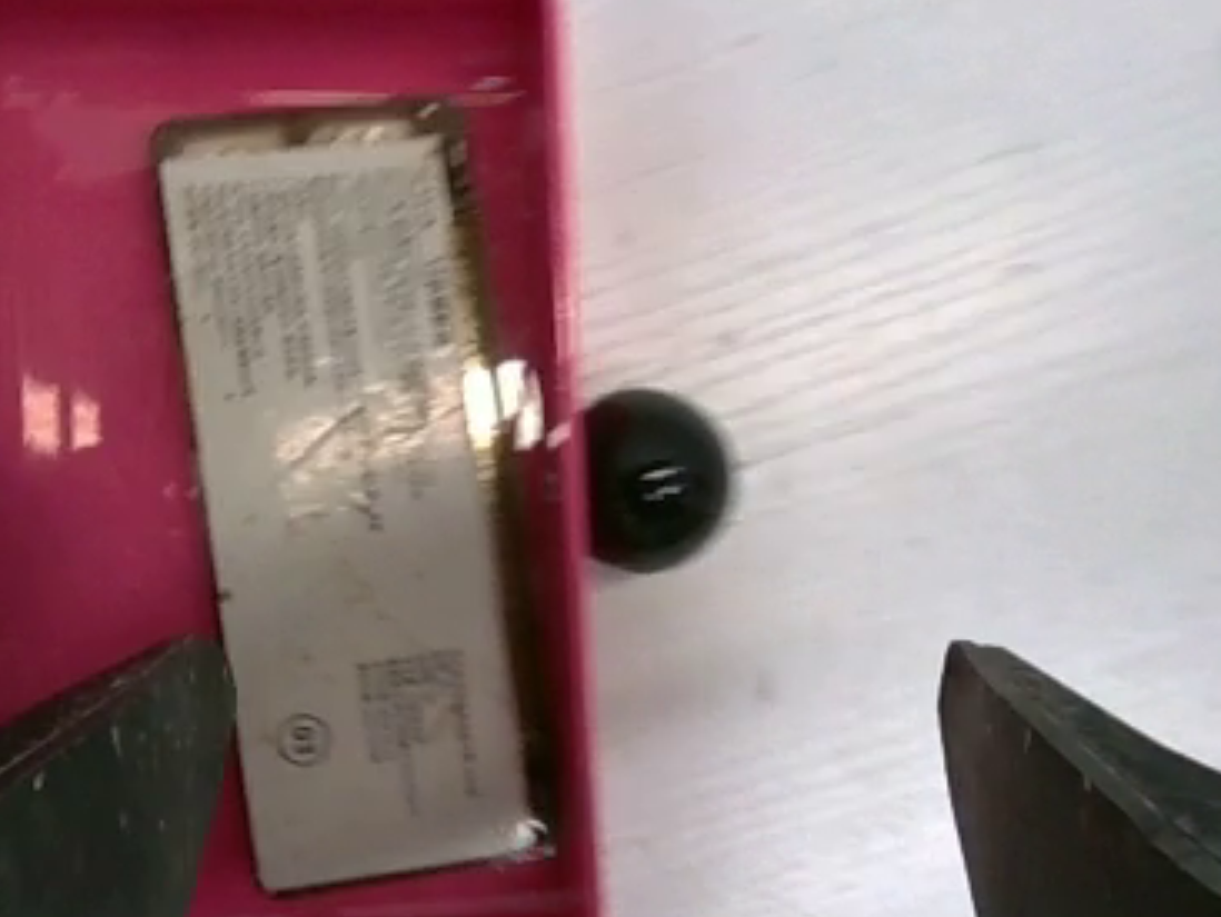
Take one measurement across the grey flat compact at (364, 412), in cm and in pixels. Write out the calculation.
Physical span: about 12.8 cm
Edges: (322, 110), (430, 870)
Apparent span = sqrt((430 - 322)^2 + (870 - 110)^2) = 768 px
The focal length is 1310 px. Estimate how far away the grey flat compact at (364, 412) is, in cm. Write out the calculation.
Depth = focal length * physical span / apparent span = 1310 * 12.8 / 768 = 21.8 cm
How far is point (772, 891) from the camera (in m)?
0.24
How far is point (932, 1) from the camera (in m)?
0.24
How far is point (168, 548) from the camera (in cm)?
22.2
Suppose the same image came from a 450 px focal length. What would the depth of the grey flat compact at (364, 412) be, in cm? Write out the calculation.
Depth = focal length * physical span / apparent span = 450 * 12.8 / 768 = 7.5 cm
